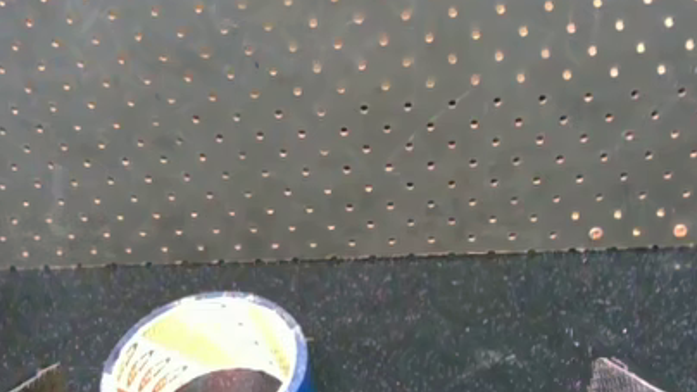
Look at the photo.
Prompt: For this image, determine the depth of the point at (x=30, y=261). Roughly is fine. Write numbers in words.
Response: forty centimetres

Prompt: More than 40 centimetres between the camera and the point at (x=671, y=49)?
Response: no

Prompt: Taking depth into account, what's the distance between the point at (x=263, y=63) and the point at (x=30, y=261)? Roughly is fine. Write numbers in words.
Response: twenty-three centimetres

